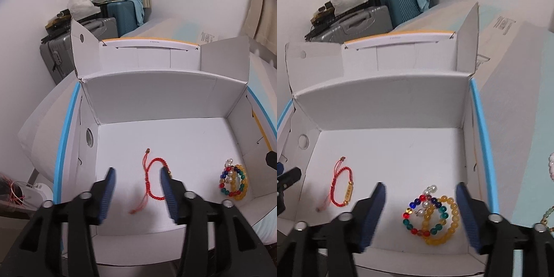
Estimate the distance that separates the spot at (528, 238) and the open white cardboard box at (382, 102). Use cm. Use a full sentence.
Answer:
As the crow flies, the spot at (528, 238) to the open white cardboard box at (382, 102) is 25.9cm.
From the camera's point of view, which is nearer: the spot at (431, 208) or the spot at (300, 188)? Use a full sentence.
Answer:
The spot at (431, 208) and the spot at (300, 188) differ in depth, and the closer of them is the spot at (431, 208).
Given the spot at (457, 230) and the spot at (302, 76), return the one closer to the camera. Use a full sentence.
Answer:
Of the spot at (457, 230) and the spot at (302, 76), the camera is closer to the spot at (457, 230).
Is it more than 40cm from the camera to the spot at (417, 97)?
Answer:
no
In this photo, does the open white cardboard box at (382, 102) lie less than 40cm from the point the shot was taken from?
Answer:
yes
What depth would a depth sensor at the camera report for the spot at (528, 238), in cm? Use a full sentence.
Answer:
Relative to the camera, the spot at (528, 238) sits at a depth of 5.4cm.
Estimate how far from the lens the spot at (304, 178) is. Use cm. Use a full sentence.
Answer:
The spot at (304, 178) sits 27.9cm from the camera.
